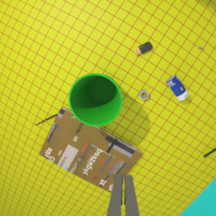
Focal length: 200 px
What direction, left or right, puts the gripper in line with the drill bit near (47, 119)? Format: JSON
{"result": "left"}

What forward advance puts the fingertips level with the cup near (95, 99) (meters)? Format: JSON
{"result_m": 0.292}

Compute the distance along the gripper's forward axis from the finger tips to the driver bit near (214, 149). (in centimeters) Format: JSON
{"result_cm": 28.9}

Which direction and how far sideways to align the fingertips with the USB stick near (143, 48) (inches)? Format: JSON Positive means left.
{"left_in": -1.4}

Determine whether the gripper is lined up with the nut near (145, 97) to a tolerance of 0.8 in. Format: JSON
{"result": false}

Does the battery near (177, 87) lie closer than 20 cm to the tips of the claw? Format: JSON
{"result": false}

